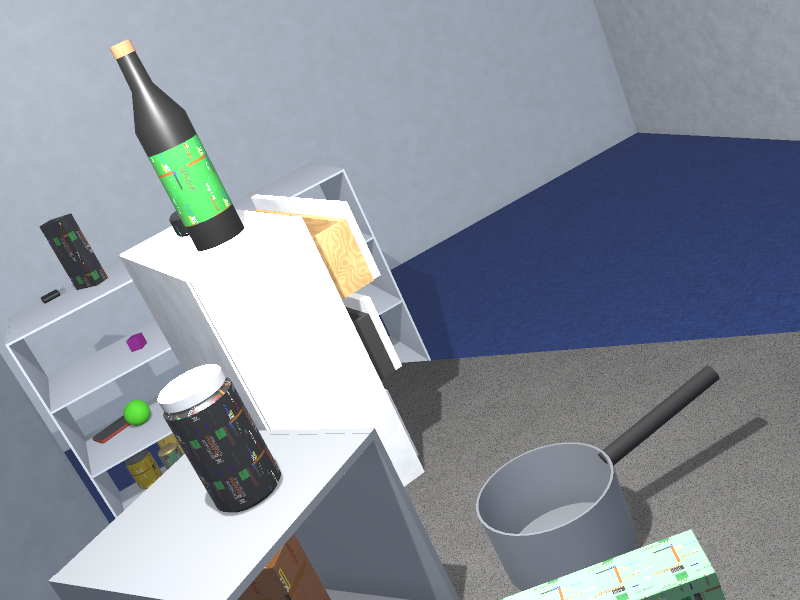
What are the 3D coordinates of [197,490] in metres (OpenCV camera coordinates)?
(-0.233, 0.219, 1.069)

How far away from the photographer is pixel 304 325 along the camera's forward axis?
129.6cm

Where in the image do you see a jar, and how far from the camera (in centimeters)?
(219, 438), 94.5 centimeters

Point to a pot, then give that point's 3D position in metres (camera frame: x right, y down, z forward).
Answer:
(565, 494), at (0.212, 0.249, 1.194)

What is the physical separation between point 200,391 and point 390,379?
2.814ft

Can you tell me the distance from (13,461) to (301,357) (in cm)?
151.9

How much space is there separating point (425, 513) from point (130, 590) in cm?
49.7

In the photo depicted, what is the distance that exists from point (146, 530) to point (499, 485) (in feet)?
1.41

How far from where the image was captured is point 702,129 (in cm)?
442.5

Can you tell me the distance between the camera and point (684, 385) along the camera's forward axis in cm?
112.3

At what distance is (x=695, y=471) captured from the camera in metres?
1.16

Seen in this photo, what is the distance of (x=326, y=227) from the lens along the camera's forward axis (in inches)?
54.78

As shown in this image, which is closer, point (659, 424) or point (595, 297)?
point (659, 424)

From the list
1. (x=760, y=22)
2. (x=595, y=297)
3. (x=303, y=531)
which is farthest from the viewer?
(x=760, y=22)

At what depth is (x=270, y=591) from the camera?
3.402 ft

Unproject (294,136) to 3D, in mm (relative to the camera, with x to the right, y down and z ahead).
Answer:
(-483, -748, 4259)

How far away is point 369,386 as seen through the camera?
1.36m

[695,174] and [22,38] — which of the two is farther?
[695,174]

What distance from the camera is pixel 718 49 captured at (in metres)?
4.05
